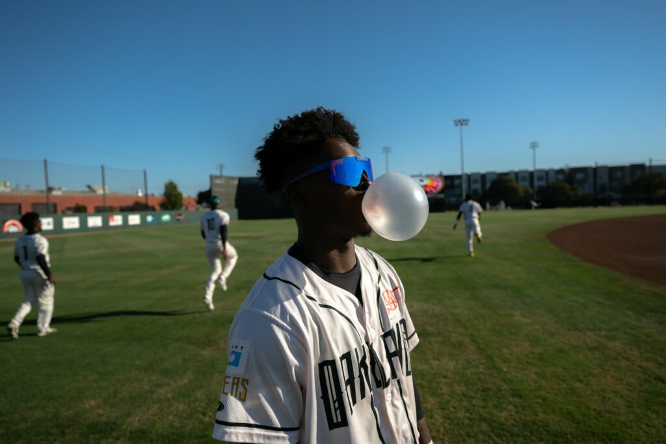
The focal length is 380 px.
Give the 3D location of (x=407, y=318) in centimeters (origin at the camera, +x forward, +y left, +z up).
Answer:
(221, -43, -56)

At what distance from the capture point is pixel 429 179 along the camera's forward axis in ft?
252

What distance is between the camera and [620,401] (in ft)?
12.7

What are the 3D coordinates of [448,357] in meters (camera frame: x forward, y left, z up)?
(5.12, -1.54, -1.81)

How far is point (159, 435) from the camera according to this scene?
361 centimetres

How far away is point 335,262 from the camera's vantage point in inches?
74.3

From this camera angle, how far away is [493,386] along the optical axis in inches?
169

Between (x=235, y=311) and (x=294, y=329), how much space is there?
6555mm

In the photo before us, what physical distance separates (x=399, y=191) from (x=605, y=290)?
9.06m

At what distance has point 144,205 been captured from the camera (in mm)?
46438

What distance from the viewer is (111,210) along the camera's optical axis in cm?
4744

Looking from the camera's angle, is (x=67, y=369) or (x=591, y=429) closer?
(x=591, y=429)

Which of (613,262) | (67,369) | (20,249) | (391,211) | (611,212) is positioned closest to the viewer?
(391,211)

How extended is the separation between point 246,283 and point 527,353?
751 centimetres

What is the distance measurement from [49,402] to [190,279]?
7346 mm

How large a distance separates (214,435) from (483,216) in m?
42.4

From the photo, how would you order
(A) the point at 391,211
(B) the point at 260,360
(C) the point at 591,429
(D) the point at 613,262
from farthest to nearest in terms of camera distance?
(D) the point at 613,262 > (C) the point at 591,429 > (A) the point at 391,211 > (B) the point at 260,360

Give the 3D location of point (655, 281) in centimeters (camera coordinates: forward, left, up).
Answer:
(928, -779, -143)

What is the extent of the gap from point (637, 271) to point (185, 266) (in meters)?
14.1

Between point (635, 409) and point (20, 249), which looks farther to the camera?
point (20, 249)

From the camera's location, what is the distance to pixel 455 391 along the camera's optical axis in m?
4.21

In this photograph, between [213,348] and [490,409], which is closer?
[490,409]

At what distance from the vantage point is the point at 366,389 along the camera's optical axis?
1699mm
